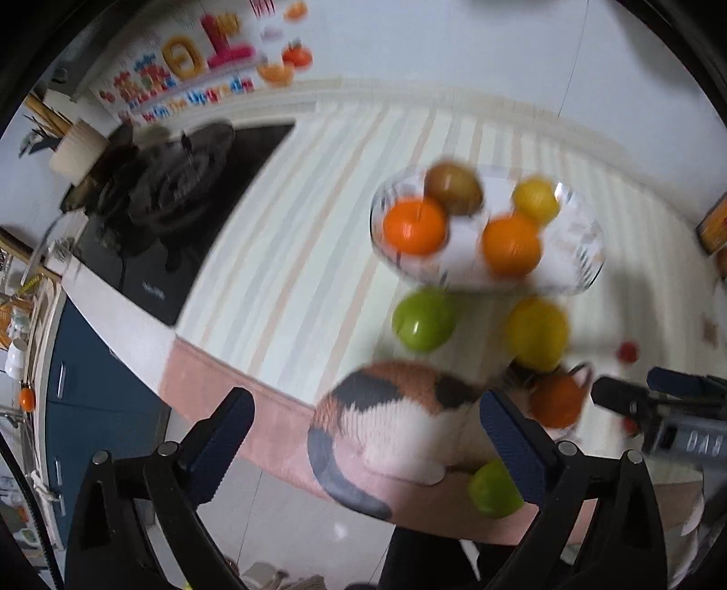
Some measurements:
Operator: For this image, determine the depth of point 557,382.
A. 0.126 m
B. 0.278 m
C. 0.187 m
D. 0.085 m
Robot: C. 0.187 m
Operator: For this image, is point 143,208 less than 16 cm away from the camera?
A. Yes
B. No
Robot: B. No
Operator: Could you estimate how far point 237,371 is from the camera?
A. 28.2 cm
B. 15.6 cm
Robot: A. 28.2 cm
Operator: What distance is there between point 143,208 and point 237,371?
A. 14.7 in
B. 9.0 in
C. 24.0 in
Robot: A. 14.7 in
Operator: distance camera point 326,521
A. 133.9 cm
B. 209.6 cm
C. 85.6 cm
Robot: C. 85.6 cm
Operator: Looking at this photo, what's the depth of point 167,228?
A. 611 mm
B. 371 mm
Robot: B. 371 mm
